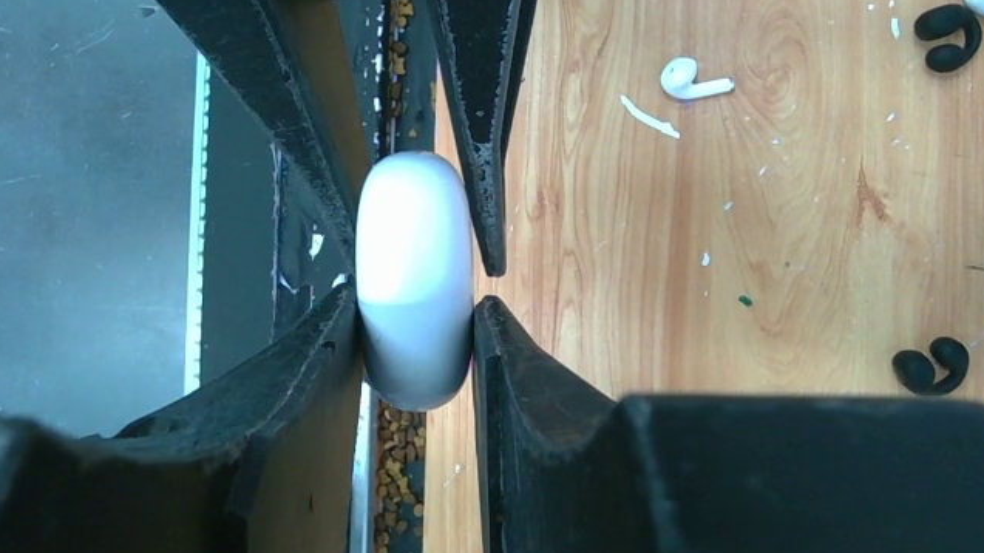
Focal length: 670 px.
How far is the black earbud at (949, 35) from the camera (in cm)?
27.2
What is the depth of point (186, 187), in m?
0.415
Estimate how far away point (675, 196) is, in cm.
31.1
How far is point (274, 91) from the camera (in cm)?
12.9
